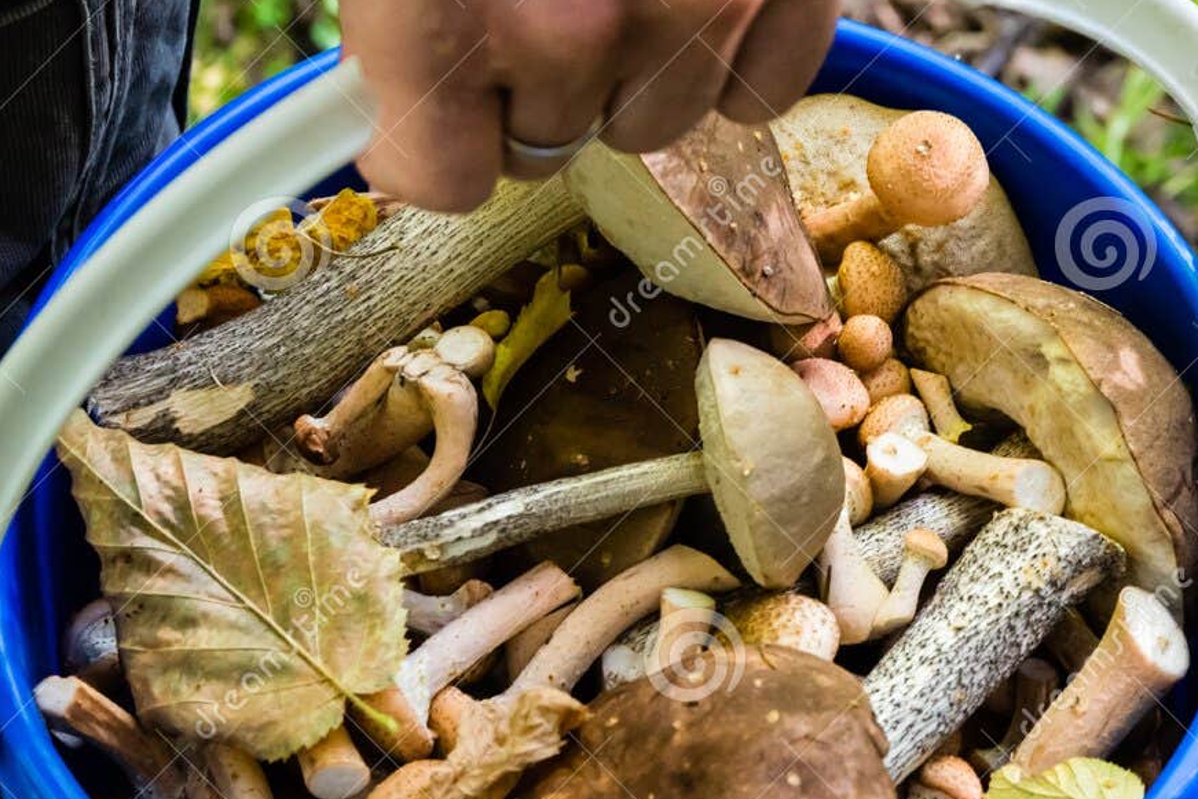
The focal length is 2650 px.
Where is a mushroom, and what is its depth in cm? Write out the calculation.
Location: (446, 261)
Edges: (90, 400), (790, 189)
Size in the image = √((790 − 90)² + (400 − 189)²) = 731 px
Actual size ≈ 16.9 cm
Distance from the camera = focal length × actual size / size in the image = 2650 × 16.9 / 731 = 61.3 cm
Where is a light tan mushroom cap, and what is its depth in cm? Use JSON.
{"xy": [1080, 406], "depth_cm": 61.4}
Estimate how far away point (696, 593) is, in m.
0.609
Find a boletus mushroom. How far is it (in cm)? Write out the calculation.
Location: (732, 468)
Edges: (389, 542), (838, 442)
Size in the image = √((838 − 389)² + (542 − 442)²) = 460 px
Actual size ≈ 10.0 cm
Distance from the camera = focal length × actual size / size in the image = 2650 × 10.0 / 460 = 57.6 cm
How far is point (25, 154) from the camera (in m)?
0.599
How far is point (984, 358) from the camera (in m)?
0.637
